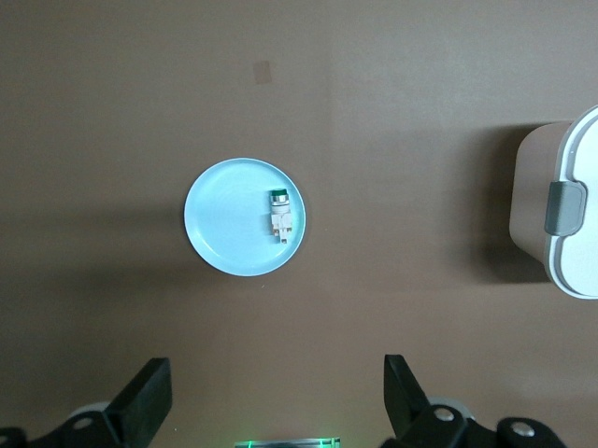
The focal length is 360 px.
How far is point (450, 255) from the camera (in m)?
0.59
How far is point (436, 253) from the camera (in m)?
0.59
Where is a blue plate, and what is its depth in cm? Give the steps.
Position in the image: (227, 205)
Endpoints: (184, 217), (305, 217)
Apparent size = 305 - 184 = 121 px
Actual size: about 18.7 cm
Distance = focal length * actual size / apparent size = 360 * 18.7 / 121 = 55.6 cm
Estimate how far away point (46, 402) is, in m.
0.65
